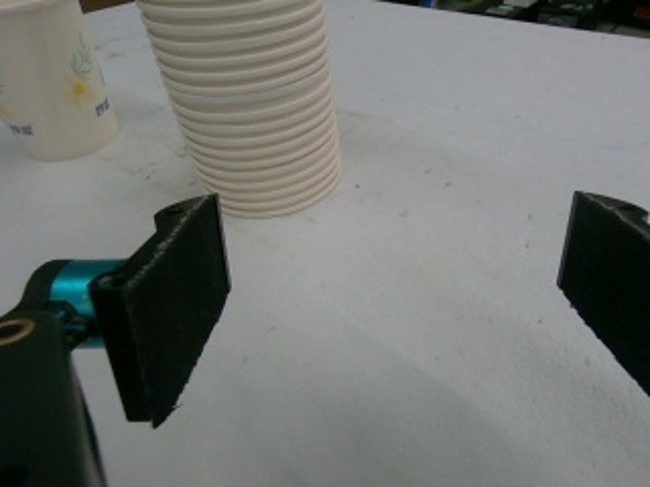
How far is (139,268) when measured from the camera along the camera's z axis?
76mm

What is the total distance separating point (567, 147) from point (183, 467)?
9.20 inches

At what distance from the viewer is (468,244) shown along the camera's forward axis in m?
0.182

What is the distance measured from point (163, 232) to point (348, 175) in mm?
150

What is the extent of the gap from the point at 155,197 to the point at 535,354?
0.186m

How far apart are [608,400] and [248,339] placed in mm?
116

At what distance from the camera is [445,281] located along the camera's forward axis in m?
0.168

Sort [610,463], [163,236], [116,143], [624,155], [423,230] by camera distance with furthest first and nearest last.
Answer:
1. [116,143]
2. [624,155]
3. [423,230]
4. [610,463]
5. [163,236]

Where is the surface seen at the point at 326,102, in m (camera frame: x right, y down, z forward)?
(0.001, -0.062, 0.193)

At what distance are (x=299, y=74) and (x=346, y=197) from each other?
6.3 cm

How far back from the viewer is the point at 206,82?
0.168 metres

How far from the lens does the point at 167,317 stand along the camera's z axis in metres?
0.082

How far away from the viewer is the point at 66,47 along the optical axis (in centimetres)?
23.2

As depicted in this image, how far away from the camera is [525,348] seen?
5.60 inches

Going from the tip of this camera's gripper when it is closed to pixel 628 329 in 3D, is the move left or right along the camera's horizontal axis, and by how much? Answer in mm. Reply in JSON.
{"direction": "right", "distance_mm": 42}

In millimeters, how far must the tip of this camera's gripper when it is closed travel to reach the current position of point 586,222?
46

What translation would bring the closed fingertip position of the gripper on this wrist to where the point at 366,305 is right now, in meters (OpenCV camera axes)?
(-0.002, 0.016, 0.051)

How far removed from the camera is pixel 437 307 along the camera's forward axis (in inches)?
6.25

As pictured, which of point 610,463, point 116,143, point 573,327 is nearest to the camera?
point 610,463

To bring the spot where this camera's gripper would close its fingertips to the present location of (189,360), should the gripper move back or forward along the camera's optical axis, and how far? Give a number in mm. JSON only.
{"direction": "back", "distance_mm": 21}

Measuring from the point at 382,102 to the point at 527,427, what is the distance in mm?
223

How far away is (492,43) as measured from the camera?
0.357 metres

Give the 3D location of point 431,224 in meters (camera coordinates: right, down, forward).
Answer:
(0.048, -0.009, 0.194)

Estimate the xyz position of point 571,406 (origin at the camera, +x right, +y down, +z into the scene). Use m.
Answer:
(0.074, 0.049, 0.126)

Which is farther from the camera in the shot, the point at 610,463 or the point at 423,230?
the point at 423,230

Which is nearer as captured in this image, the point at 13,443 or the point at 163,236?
the point at 13,443

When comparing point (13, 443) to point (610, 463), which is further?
point (610, 463)
